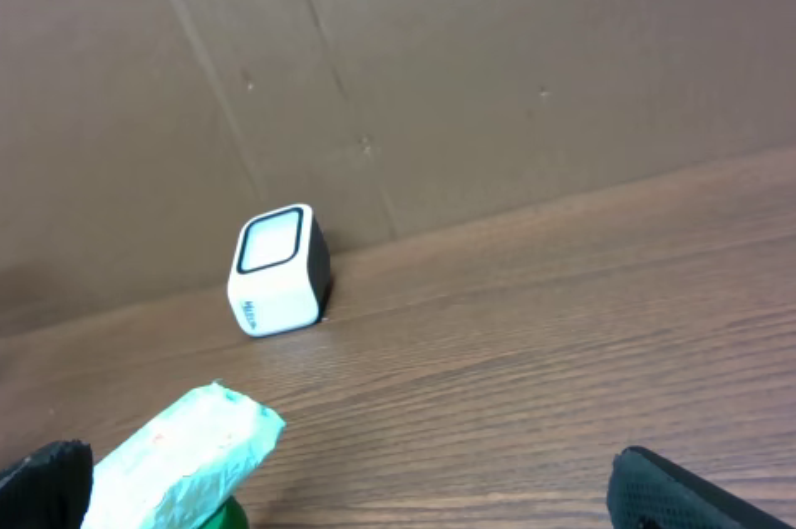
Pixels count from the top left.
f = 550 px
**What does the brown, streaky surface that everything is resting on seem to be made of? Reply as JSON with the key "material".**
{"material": "wood"}

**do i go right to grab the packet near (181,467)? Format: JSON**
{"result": false}

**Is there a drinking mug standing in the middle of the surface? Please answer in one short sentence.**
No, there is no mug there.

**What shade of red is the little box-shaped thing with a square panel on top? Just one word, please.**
White

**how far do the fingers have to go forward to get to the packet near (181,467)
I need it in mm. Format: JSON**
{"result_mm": 104}

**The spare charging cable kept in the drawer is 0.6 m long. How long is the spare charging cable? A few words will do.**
It is 0.6 m long.

